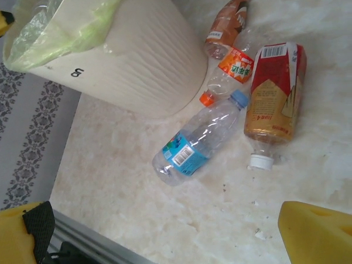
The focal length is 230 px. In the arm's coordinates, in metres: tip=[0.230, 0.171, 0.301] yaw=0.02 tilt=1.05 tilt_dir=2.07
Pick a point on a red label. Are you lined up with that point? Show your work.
Red label: at (273, 103)
Going straight down, the gripper lands at: (305, 222)
Offset right in the image ≈ 0.007 m (measured parallel to the ground, though from here the point appears left of the landing spot)
Offset up in the image ≈ 0.148 m
Image right, in the arm's axes = (cos(yaw), sin(yaw)) = (cos(0.02), sin(0.02)) = (1.000, 0.020)
Image up, in the arm's axes = (-sin(yaw), cos(yaw)) = (-0.020, 1.000)
Move = offset right × image right + offset up × image up = 0.007 × (1.000, 0.020) + 0.148 × (-0.020, 1.000) = (0.004, 0.148) m
New position = tip + move = (0.230, 0.171) + (0.004, 0.148) = (0.234, 0.319) m
Distance to move = √(0.004² + 0.148²) = 0.148 m
Lined up (within 0.02 m)? 0.148 ≥ 0.02, so no
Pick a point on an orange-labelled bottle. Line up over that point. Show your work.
Orange-labelled bottle: at (233, 70)
Going straight down, the gripper lands at: (305, 222)
Offset right in the image ≈ -0.043 m
Offset up in the image ≈ 0.235 m
Image right, in the arm's axes = (cos(yaw), sin(yaw)) = (cos(0.02), sin(0.02)) = (1.000, 0.020)
Image up, in the arm's axes = (-sin(yaw), cos(yaw)) = (-0.020, 1.000)
Move = offset right × image right + offset up × image up = -0.043 × (1.000, 0.020) + 0.235 × (-0.020, 1.000) = (-0.048, 0.234) m
New position = tip + move = (0.230, 0.171) + (-0.048, 0.234) = (0.182, 0.405) m
Distance to move = √((-0.048)² + 0.234²) = 0.239 m
Already lined up (within 0.02 m)? 0.239 ≥ 0.02, so no
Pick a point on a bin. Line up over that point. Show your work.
Bin: at (138, 60)
Going straight down, the gripper lands at: (305, 222)
Offset right in the image ≈ -0.143 m
Offset up in the image ≈ 0.232 m
Image right, in the arm's axes = (cos(yaw), sin(yaw)) = (cos(0.02), sin(0.02)) = (1.000, 0.020)
Image up, in the arm's axes = (-sin(yaw), cos(yaw)) = (-0.020, 1.000)
Move = offset right × image right + offset up × image up = -0.143 × (1.000, 0.020) + 0.232 × (-0.020, 1.000) = (-0.148, 0.229) m
New position = tip + move = (0.230, 0.171) + (-0.148, 0.229) = (0.082, 0.400) m
Distance to move = √((-0.148)² + 0.229²) = 0.273 m
Already lined up (within 0.02 m)? 0.273 ≥ 0.02, so no
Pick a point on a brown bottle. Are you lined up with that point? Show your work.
Brown bottle: at (228, 26)
Going straight down, the gripper lands at: (305, 222)
Offset right in the image ≈ -0.037 m
Offset up in the image ≈ 0.329 m
Image right, in the arm's axes = (cos(yaw), sin(yaw)) = (cos(0.02), sin(0.02)) = (1.000, 0.020)
Image up, in the arm's axes = (-sin(yaw), cos(yaw)) = (-0.020, 1.000)
Move = offset right × image right + offset up × image up = -0.037 × (1.000, 0.020) + 0.329 × (-0.020, 1.000) = (-0.044, 0.328) m
New position = tip + move = (0.230, 0.171) + (-0.044, 0.328) = (0.186, 0.499) m
Distance to move = √((-0.044)² + 0.328²) = 0.331 m
Lined up (within 0.02 m)? 0.331 ≥ 0.02, so no
